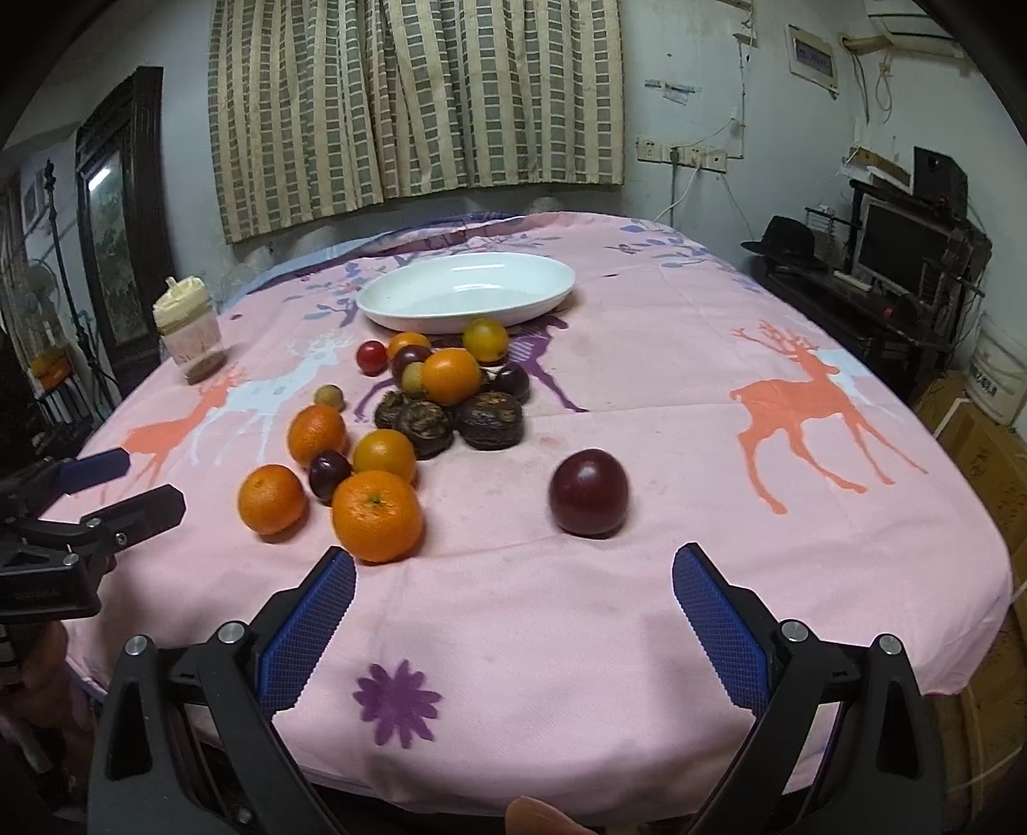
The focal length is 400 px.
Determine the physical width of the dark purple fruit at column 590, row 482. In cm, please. 3.7 centimeters
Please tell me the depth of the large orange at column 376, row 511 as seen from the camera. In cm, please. 16.7 centimeters
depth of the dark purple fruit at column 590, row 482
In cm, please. 17.5 centimeters
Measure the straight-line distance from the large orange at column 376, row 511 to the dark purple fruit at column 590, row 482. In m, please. 0.097 meters
